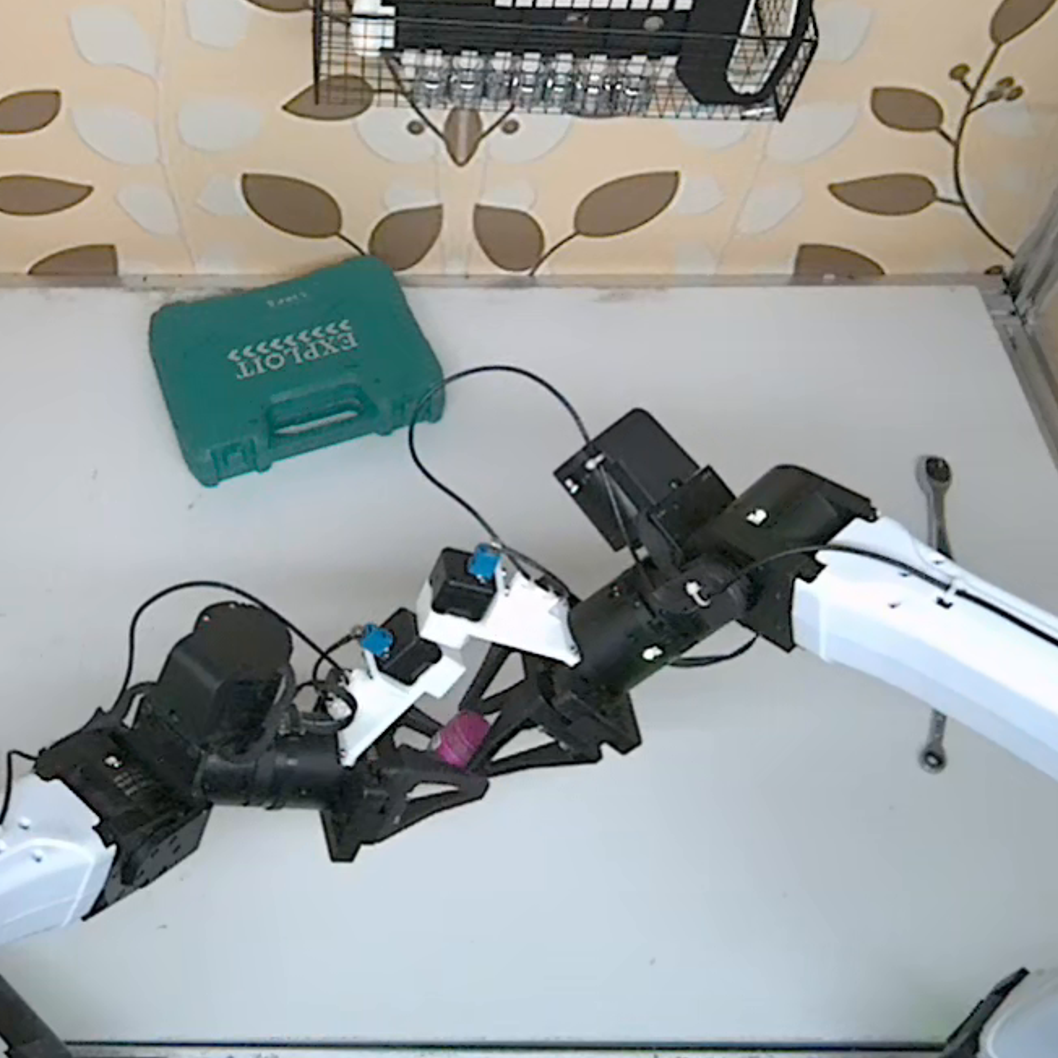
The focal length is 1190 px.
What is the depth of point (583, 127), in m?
1.130
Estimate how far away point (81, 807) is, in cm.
59.4
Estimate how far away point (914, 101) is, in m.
1.092
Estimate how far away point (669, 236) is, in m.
1.217
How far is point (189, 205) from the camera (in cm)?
119.8
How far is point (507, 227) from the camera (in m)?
1.219
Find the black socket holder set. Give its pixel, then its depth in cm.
(539, 41), 85.1 cm
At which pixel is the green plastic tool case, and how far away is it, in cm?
(279, 369), 109.6 cm
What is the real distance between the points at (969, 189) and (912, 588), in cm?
78.2
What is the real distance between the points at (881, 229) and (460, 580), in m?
0.769
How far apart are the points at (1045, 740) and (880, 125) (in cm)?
77.4
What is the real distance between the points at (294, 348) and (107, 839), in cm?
59.0
